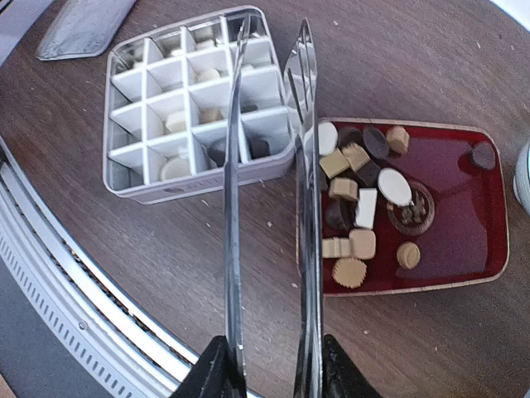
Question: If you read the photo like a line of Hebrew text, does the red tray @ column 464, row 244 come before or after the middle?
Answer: before

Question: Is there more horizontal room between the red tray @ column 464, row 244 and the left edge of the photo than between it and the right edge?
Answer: yes

